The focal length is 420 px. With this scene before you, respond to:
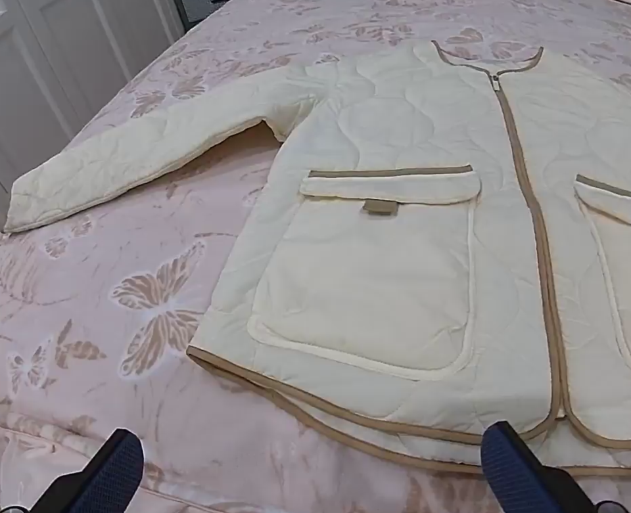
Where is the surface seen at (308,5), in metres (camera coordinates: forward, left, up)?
(0.908, 0.016, 0.633)

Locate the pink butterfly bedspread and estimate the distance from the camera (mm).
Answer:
(91, 299), 355 mm

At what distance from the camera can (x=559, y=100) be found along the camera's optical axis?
0.446 meters

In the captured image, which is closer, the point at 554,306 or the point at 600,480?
the point at 600,480

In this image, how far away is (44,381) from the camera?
0.988ft

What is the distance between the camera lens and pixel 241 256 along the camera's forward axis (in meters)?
0.335

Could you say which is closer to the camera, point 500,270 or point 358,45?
point 500,270

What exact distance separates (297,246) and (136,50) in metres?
1.618

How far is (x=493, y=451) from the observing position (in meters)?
0.095

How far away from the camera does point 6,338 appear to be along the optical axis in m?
0.340

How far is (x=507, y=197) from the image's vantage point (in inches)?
13.43

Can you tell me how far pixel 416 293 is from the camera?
0.281m

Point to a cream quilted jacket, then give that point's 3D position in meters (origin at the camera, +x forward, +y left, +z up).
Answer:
(451, 244), at (0.309, -0.104, 0.011)

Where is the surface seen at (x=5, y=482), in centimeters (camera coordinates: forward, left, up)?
(24.2, 26.7, -18.3)

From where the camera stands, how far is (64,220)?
0.453 meters

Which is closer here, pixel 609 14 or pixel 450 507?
pixel 450 507

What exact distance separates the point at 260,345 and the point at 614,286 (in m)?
0.271

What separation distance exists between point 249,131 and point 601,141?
0.426m

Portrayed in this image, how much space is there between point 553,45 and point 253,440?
0.817 metres
